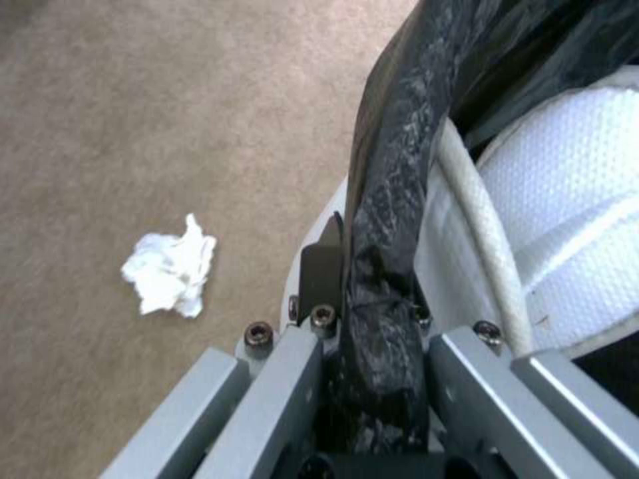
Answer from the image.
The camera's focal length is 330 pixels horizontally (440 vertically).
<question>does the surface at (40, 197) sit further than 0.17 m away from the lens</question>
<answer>yes</answer>
